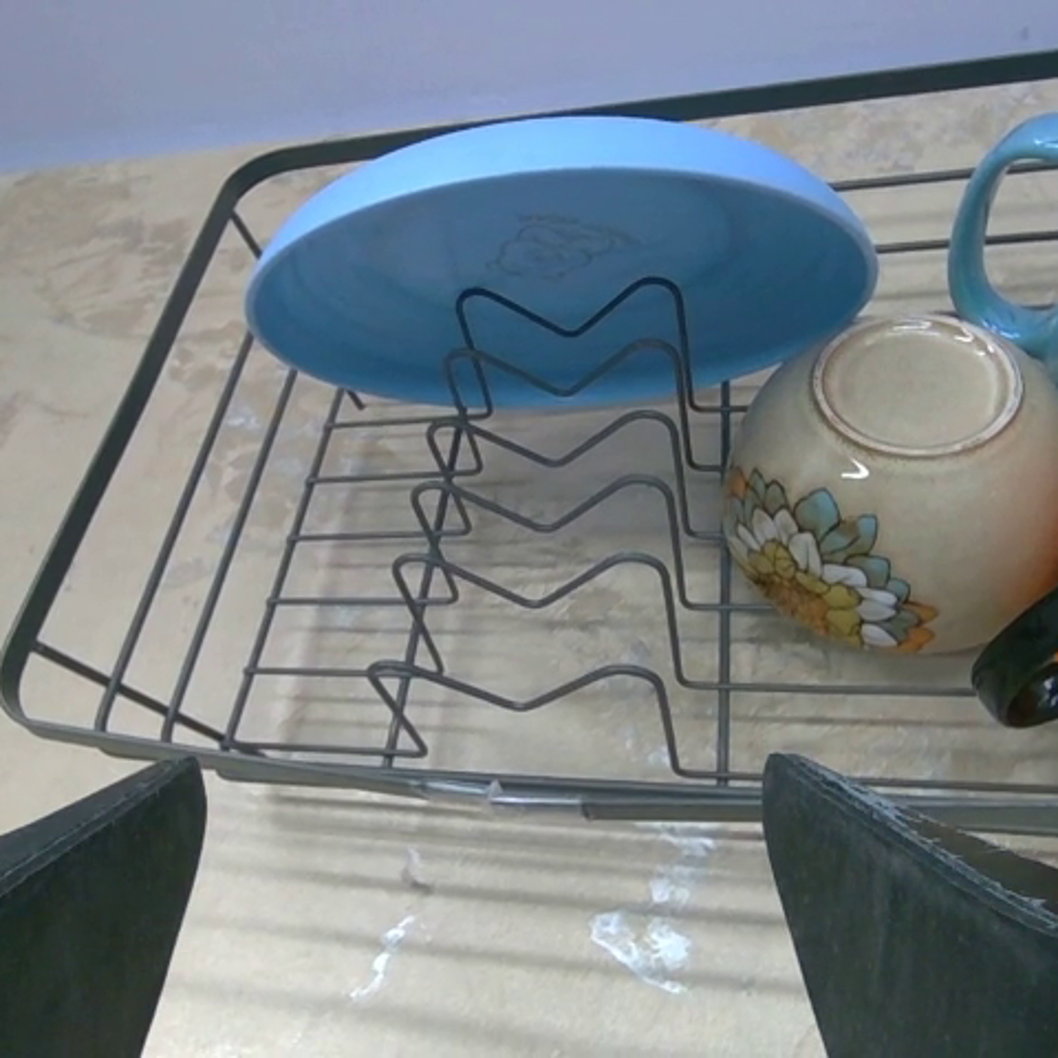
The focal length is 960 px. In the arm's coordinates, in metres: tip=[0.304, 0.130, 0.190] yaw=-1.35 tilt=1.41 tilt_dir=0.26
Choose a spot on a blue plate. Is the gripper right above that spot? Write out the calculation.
Blue plate: at (534, 225)
Spot straight below the gripper: (632, 1019)
Error right in the picture ~ 0.008 m (as if seen from straight overhead; perspective puts the point's pixel left of the landing spot)
Error up in the picture ~ 0.206 m
Picture right, in the arm's axes = (cos(yaw), sin(yaw)) = (cos(-1.35), sin(-1.35)) = (0.219, -0.976)
Picture up, in the arm's axes = (-sin(yaw), cos(yaw)) = (0.976, 0.219)
Move = error right * picture right + error up * picture up = 0.008 * (0.219, -0.976) + 0.206 * (0.976, 0.219) = (0.203, 0.037) m
New position = tip + move = (0.304, 0.130) + (0.203, 0.037) = (0.507, 0.167) m
Distance to move = sqrt(0.203**2 + 0.037**2) = 0.206 m
Lined up (within 0.02 m)? 0.206 >= 0.02, so no
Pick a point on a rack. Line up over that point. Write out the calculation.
Rack: at (503, 618)
Spot straight below the gripper: (632, 1019)
Error right in the picture ~ -0.034 m
Error up in the picture ~ 0.143 m
Picture right, in the arm's axes = (cos(yaw), sin(yaw)) = (cos(-1.35), sin(-1.35)) = (0.219, -0.976)
Picture up, in the arm's axes = (-sin(yaw), cos(yaw)) = (0.976, 0.219)
Move = error right * picture right + error up * picture up = -0.034 * (0.219, -0.976) + 0.143 * (0.976, 0.219) = (0.132, 0.065) m
New position = tip + move = (0.304, 0.130) + (0.132, 0.065) = (0.436, 0.195) m
Distance to move = sqrt(0.132**2 + 0.065**2) = 0.147 m
Already lined up (within 0.02 m)? 0.147 >= 0.02, so no
